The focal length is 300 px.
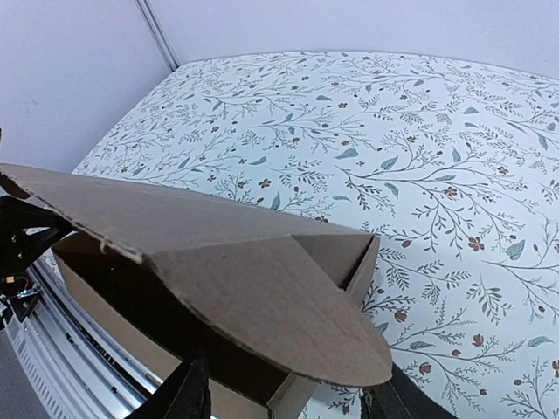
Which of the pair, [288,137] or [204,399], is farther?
[288,137]

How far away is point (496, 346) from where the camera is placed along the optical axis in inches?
7.95

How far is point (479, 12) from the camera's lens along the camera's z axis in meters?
0.396

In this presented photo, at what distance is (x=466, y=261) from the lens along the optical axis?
0.263 metres

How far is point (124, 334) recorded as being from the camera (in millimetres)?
196

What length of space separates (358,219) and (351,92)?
277mm

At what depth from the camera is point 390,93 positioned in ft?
1.537

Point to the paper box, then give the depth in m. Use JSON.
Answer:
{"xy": [252, 279], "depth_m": 0.076}

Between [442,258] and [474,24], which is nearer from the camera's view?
[442,258]

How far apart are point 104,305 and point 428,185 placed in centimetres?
36.1

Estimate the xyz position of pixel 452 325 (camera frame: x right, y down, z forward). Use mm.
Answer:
(160, 109, 230)

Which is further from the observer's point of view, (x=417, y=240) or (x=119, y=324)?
(x=417, y=240)

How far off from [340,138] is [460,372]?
1.122 feet

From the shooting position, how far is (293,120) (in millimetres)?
484

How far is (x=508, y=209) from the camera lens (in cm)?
27.9

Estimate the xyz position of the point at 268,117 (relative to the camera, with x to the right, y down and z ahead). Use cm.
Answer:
(-2.2, -16.0, 51.1)

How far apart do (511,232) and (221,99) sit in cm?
58.2

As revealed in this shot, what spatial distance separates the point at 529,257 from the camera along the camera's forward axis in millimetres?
238
